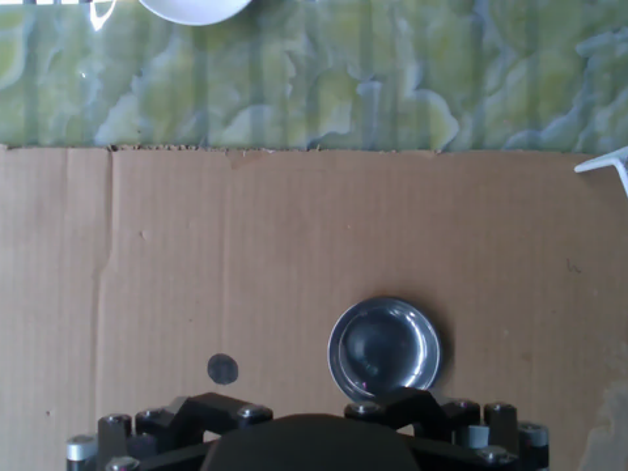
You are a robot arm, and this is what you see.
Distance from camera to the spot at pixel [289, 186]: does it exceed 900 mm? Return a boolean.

False

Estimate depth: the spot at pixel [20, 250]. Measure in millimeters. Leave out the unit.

405

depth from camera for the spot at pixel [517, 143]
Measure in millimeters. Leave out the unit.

416

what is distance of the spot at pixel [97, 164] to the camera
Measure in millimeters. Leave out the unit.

405

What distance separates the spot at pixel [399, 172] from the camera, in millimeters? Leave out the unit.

410

